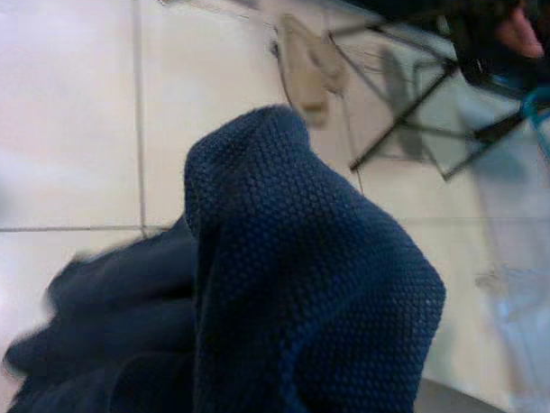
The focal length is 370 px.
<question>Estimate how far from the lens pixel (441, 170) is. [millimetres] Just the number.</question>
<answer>1281</answer>
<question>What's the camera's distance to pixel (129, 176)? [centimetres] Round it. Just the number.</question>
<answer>78</answer>
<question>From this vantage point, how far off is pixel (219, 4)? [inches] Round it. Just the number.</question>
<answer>40</answer>
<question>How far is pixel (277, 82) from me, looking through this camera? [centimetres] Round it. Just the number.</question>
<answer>101</answer>
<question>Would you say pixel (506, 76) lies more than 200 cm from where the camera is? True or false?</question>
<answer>false</answer>
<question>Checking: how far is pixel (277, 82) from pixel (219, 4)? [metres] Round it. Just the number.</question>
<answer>0.27</answer>
